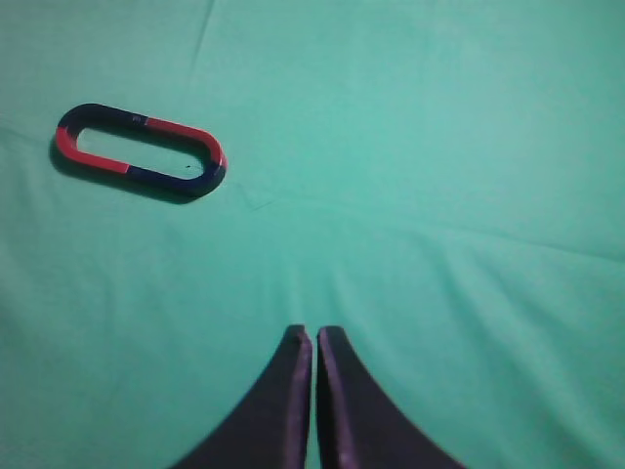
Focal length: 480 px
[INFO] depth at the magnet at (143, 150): 48.7 centimetres.
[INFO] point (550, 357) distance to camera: 43.2 centimetres.
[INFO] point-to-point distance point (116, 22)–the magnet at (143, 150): 15.3 centimetres.
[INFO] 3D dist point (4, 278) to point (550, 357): 50.5 centimetres.
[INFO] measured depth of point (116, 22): 52.3 centimetres.
